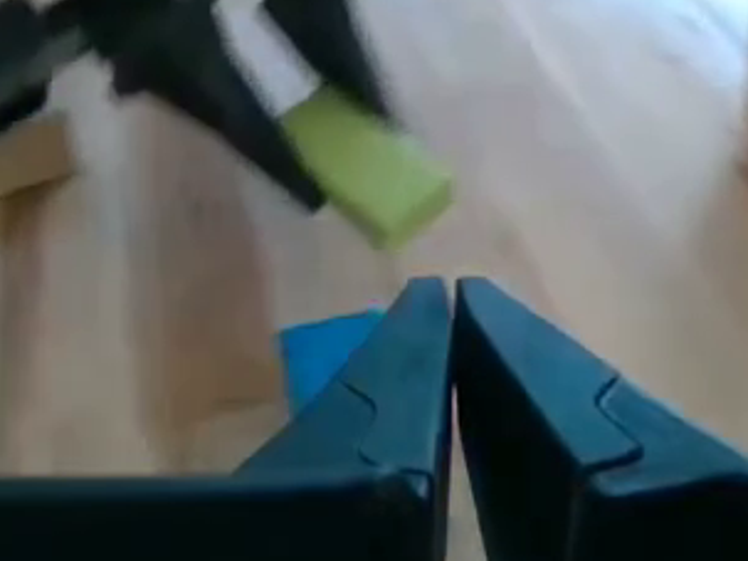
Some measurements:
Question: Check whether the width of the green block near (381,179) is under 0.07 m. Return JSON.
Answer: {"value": true}

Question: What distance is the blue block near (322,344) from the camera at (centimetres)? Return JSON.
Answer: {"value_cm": 21.5}

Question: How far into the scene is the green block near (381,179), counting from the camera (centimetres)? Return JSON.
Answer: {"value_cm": 24.8}

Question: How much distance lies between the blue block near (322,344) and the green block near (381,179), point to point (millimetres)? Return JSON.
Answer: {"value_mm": 57}

